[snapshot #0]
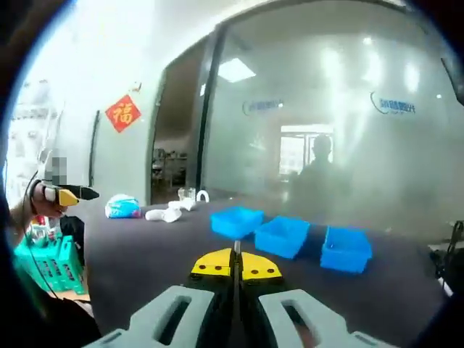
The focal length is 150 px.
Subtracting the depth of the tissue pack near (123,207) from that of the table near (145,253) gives -158 mm.
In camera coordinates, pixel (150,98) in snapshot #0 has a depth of 1398 mm.
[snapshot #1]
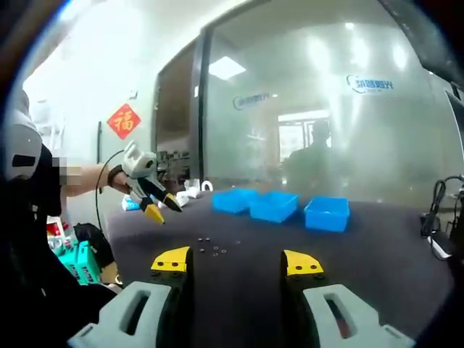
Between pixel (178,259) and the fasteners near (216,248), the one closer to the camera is pixel (178,259).
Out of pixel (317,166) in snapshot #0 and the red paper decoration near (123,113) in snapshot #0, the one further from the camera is the red paper decoration near (123,113) in snapshot #0.
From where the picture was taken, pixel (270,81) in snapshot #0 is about 667 mm away.
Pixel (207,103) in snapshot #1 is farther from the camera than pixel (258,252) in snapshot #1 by 724 mm.
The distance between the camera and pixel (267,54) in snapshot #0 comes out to 657 mm.
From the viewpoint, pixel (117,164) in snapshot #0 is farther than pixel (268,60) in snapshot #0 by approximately 585 mm.
